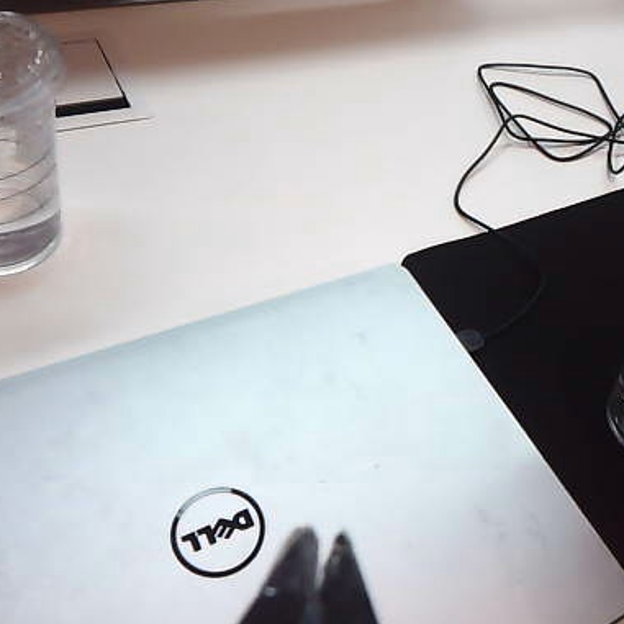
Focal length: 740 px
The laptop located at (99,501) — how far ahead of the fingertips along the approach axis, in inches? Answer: About 6.8 inches along the axis.
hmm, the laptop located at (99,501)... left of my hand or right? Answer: I'd say left.
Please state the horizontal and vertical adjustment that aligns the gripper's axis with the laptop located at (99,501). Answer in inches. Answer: The gripper should go 4.9 inches left and 6.9 inches down.
